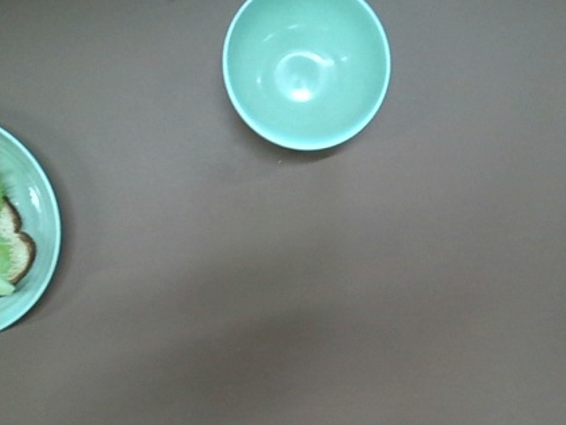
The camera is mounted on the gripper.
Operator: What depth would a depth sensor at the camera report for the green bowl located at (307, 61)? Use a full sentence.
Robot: The estimated depth of the green bowl located at (307, 61) from the camera is 46.7 centimeters.
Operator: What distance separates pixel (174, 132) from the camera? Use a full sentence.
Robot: From the viewpoint of this photo, pixel (174, 132) is 47.1 centimeters away.
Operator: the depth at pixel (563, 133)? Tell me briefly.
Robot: Pixel (563, 133) has a depth from the camera of 50.9 centimeters.
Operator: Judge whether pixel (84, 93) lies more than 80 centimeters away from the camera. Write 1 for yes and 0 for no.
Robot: 0
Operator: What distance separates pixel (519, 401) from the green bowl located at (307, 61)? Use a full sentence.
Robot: Measured in 3D, the distance from pixel (519, 401) to the green bowl located at (307, 61) is 39.0 centimeters.
